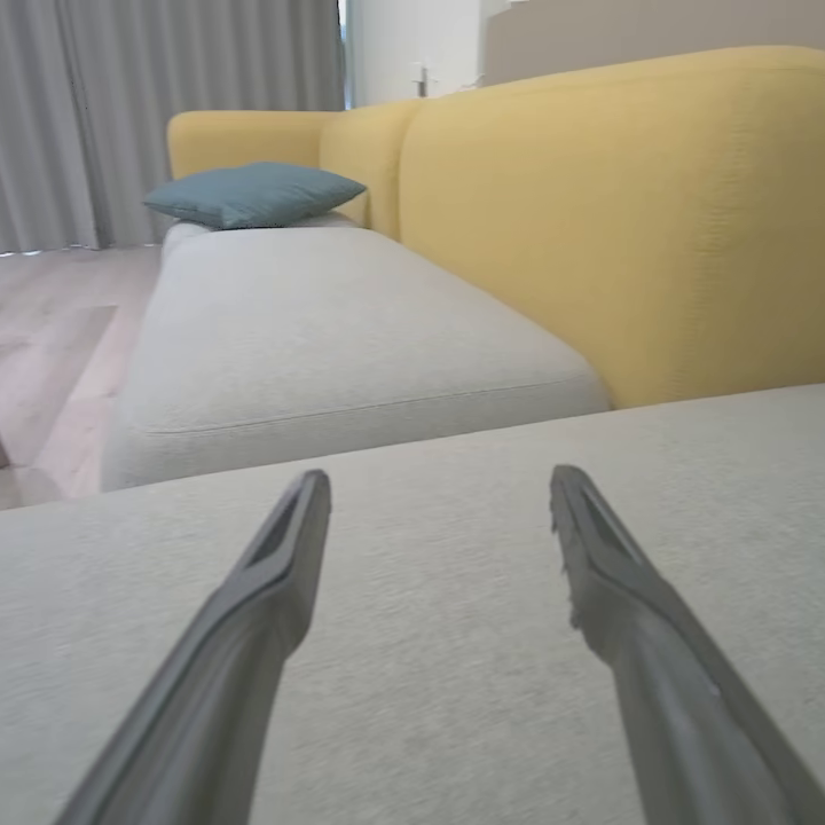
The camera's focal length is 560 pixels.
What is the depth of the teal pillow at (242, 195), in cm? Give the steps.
Physical size ≈ 63.7 cm
Opposite edges: (144, 200), (363, 190)
Apparent size = √((363 − 144)² + (200 − 190)²) = 219 px
Depth = focal length × physical size / apparent size = 560 × 63.7 / 219 = 162.9 cm
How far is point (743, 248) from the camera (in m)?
0.568
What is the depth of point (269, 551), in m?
0.087
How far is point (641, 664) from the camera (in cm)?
7.1
